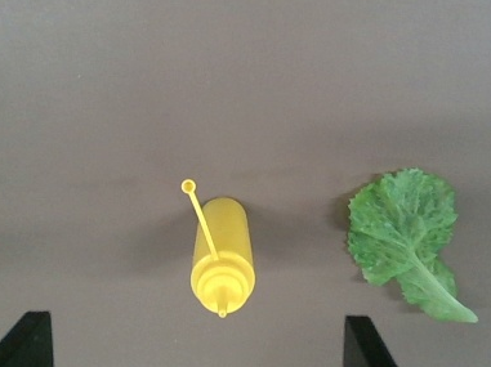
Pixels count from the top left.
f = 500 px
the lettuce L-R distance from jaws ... 7.1 inches right
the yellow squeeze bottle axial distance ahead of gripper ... 7.7 inches
